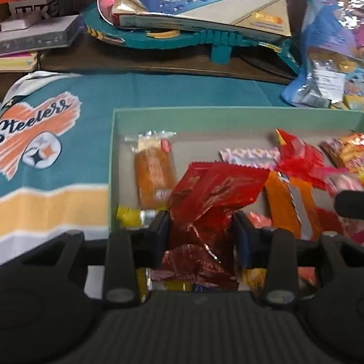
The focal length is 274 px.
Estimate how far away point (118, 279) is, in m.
0.07
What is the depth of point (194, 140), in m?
0.36
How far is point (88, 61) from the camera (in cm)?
45.9
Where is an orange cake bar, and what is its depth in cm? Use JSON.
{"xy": [154, 174], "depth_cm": 27.8}
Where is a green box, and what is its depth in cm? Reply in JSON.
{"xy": [233, 110], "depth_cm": 33.9}
